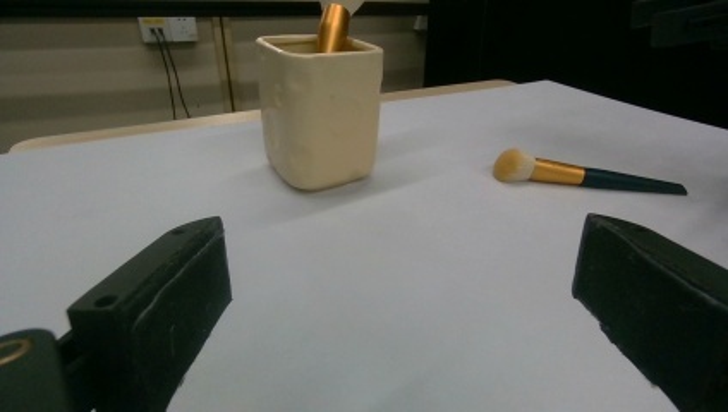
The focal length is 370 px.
<question>check: width of the cup at [321, 112] < 6.2 centimetres?</question>
<answer>no</answer>
<question>Order the cup at [321, 112] and the loose brush at [586, 177] by distance to the camera: which is closest?</question>
<answer>Depth-wise, of the cup at [321, 112] and the loose brush at [586, 177], the nearer is the cup.</answer>
